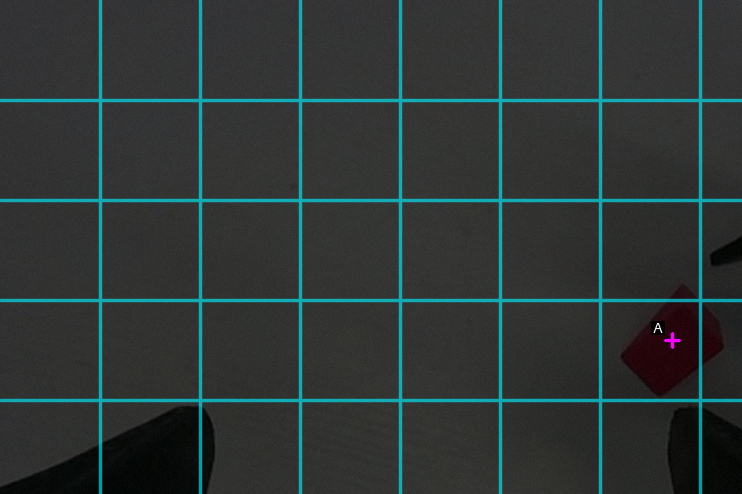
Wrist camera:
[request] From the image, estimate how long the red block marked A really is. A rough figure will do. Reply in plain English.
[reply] 5 centimeters or so.
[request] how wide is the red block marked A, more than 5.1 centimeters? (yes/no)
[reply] no
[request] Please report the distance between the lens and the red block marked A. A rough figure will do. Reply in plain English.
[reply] 37 centimeters from the camera.
